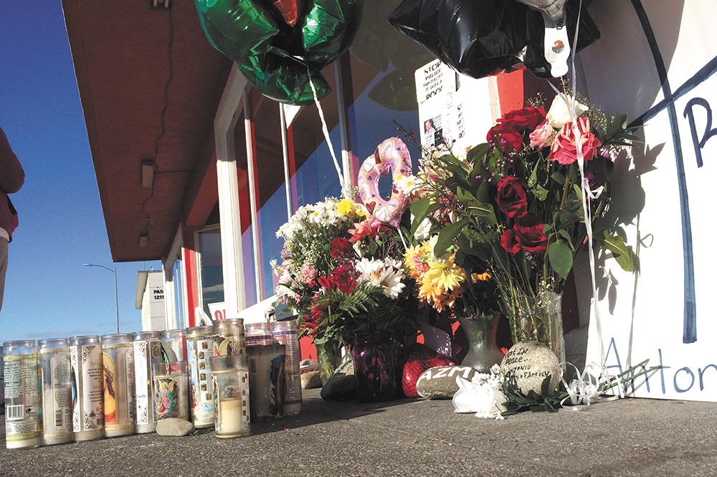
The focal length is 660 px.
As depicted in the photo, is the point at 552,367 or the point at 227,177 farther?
the point at 227,177

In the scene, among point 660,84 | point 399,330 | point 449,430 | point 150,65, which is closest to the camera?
point 449,430

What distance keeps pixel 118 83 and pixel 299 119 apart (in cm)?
214

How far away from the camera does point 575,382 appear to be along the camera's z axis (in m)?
1.70

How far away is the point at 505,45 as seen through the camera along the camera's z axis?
187 cm

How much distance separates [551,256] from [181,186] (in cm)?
834

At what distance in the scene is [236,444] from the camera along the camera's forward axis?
1.52 m

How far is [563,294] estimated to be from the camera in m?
2.13

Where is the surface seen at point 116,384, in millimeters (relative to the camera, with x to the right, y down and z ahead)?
(-655, 397, 1787)

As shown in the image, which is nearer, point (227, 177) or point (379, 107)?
point (379, 107)

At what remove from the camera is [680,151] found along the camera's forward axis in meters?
1.67

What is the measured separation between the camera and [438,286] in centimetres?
199

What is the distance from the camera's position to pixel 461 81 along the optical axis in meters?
2.61

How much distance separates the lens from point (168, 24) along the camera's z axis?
4.82 metres

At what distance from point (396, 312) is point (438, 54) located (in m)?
0.87

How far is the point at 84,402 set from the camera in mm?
1759

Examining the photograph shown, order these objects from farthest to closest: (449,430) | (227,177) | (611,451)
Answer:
1. (227,177)
2. (449,430)
3. (611,451)

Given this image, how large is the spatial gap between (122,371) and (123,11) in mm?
3485

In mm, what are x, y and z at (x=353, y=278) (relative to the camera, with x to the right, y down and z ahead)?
(-18, 134, 2223)

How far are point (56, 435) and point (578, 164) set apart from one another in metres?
1.54

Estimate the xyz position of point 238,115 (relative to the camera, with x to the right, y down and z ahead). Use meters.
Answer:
(-1.07, -1.10, 5.89)

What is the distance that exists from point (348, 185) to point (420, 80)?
0.56m

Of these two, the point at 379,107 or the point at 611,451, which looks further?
the point at 379,107
